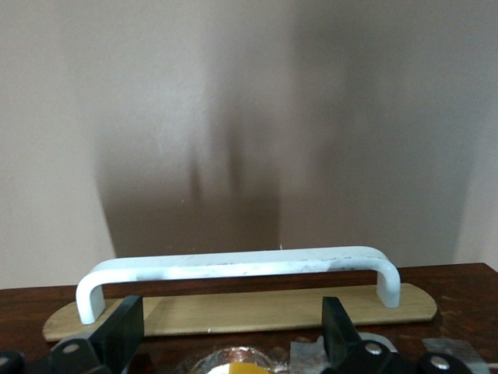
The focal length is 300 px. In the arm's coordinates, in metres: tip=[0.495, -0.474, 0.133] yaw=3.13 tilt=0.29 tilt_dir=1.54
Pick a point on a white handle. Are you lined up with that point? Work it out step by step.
White handle: pixel (237, 269)
Where the gripper would land: (232, 304)
Gap right in the image ≈ 0.004 m
Gap up in the image ≈ 0.024 m
Image right, in the arm's axes = (cos(yaw), sin(yaw)) = (cos(3.13), sin(3.13)) = (-1.000, 0.012)
Image up, in the arm's axes = (-sin(yaw), cos(yaw)) = (-0.012, -1.000)
Move = gap right · image right + gap up · image up = 0.004 · (-1.000, 0.012) + 0.024 · (-0.012, -1.000) = (-0.004, -0.024) m
New position = tip + move = (0.495, -0.474) + (-0.004, -0.024) = (0.491, -0.498) m
Distance to move = √((-0.004)² + (-0.024)²) = 0.024 m
Lined up (within 0.02 m)? 0.024 ≥ 0.02, so no
